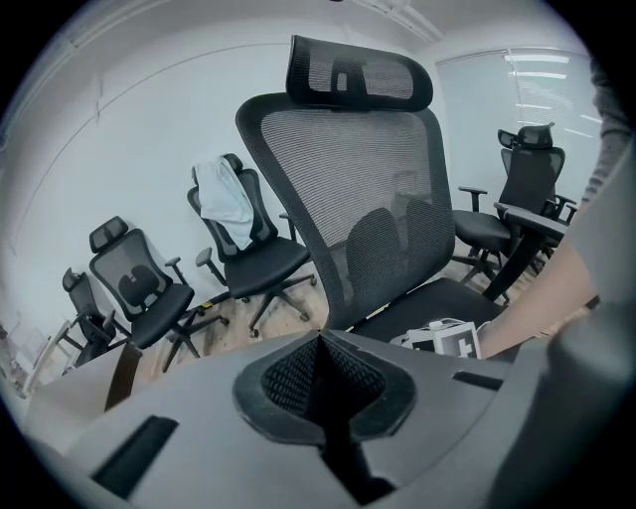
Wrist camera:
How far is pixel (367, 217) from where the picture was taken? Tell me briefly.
Roughly 28.0 centimetres.
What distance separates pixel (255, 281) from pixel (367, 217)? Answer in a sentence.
I'd say 64.3 centimetres.
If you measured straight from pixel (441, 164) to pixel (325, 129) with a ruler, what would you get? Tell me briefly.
Around 34.4 centimetres, point to point.
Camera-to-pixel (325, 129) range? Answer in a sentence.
Its depth is about 23.1 centimetres.
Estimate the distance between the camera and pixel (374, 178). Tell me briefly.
27.3 centimetres or so.
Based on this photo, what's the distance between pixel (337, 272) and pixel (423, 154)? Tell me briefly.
Looks like 37.6 centimetres.
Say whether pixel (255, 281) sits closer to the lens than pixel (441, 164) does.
no
